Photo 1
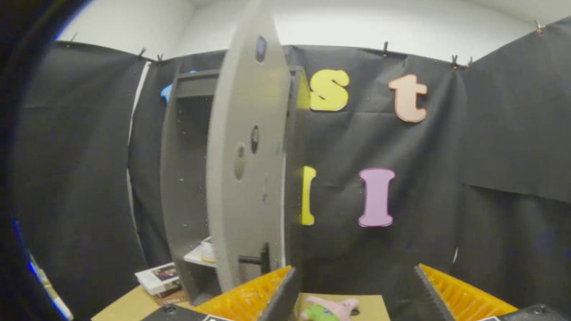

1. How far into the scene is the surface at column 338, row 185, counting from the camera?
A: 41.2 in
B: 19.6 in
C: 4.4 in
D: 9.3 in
A
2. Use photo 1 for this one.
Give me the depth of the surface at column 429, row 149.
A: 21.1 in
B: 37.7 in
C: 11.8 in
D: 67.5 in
B
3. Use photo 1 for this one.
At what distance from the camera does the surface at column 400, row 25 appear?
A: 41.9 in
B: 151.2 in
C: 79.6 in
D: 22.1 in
A
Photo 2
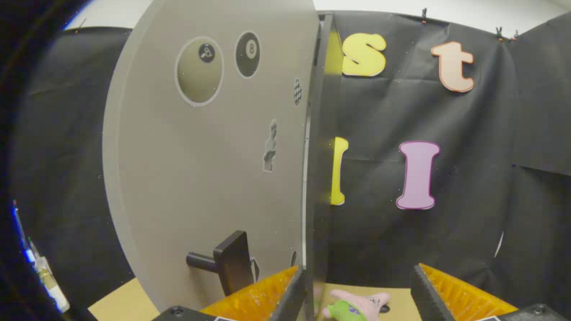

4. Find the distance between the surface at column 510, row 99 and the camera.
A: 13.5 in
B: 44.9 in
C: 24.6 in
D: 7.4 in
C
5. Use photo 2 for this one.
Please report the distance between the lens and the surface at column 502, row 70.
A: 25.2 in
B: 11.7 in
A
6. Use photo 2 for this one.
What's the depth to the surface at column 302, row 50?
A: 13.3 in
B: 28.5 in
A
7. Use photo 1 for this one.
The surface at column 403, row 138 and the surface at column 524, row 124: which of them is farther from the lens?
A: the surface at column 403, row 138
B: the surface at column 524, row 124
A
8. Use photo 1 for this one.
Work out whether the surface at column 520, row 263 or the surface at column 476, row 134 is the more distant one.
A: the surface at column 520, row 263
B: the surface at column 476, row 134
B
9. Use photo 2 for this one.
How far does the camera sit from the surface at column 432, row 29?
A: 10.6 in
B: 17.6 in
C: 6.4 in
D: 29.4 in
D
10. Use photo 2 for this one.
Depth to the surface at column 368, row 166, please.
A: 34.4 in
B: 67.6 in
A
